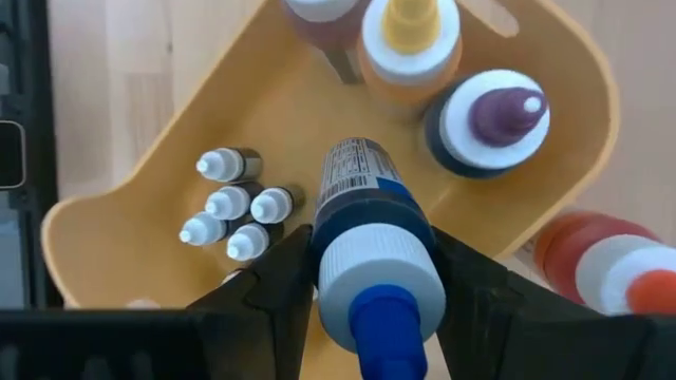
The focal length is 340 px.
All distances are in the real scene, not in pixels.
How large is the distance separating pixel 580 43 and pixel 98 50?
0.263 m

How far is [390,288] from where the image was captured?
68 millimetres

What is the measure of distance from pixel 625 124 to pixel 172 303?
0.815 ft

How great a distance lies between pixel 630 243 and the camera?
9.4 centimetres

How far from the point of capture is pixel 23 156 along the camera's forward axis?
0.713ft

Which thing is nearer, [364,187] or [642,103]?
[364,187]

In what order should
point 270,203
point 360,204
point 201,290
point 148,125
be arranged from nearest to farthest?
point 360,204
point 270,203
point 201,290
point 148,125

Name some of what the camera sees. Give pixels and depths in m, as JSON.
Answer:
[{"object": "blue-topped food coloring bottle", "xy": [376, 263], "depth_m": 0.067}, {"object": "yellow-tipped bottle", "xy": [408, 42], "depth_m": 0.090}, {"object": "purple-tipped bottle", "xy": [486, 120], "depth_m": 0.089}]

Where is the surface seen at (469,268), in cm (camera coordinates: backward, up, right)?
(-7.6, -1.8, 2.9)

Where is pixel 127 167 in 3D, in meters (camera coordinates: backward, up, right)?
(-0.222, 0.015, -0.137)

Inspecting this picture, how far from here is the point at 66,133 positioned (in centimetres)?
23.1

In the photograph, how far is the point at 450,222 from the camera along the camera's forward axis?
6.83 inches

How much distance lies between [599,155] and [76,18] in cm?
29.7

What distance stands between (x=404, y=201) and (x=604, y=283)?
0.211ft

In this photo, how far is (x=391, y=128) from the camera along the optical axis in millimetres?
187

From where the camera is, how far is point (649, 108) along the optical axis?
166mm

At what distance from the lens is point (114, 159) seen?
8.83 inches

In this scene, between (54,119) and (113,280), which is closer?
(113,280)
